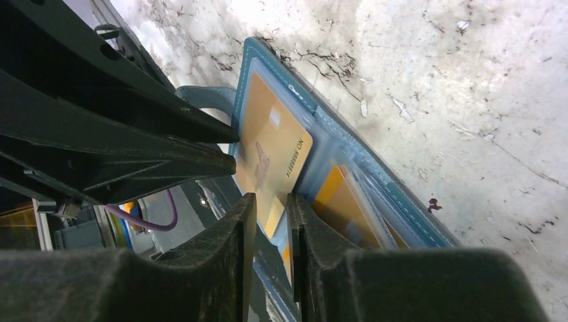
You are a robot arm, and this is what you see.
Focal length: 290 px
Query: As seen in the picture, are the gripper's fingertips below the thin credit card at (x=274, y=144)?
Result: Yes.
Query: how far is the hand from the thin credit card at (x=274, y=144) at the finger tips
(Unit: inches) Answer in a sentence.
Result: The straight-line distance between the gripper tips and the thin credit card at (x=274, y=144) is 1.1 in.
